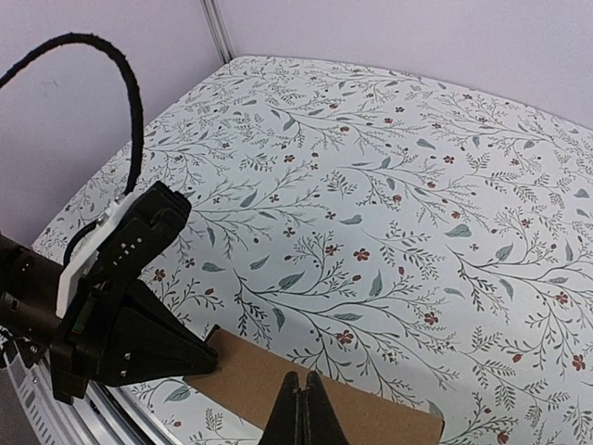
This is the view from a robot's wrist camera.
Looking through the camera, pixel (x=220, y=421) is about 26.0 centimetres away.
Straight-line distance, pixel (x=332, y=205) to pixel (x=301, y=198): 4.3 centimetres.
In this image, the depth of pixel (x=332, y=205) is roughly 39.9 centimetres.
In this image, the depth of pixel (x=69, y=103) is roughly 50.3 centimetres.
Going straight from pixel (x=179, y=80) to pixel (x=69, y=103) covers 30.0 centimetres.
The estimated depth of pixel (x=179, y=80) from the camera is 72.3 centimetres.
